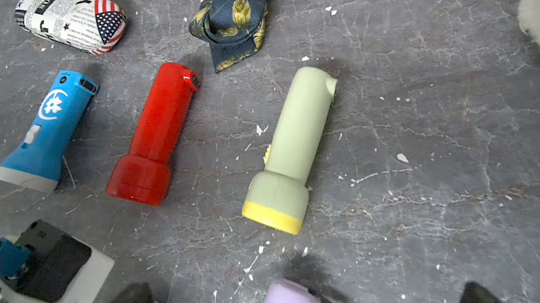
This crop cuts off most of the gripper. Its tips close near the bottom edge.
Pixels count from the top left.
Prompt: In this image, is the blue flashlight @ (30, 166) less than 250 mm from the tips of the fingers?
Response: No

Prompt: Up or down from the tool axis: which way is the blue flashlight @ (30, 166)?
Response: down

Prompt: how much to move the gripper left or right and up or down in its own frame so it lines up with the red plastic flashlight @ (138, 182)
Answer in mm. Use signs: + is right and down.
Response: -142, 82

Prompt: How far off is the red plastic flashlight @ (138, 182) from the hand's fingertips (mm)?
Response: 224

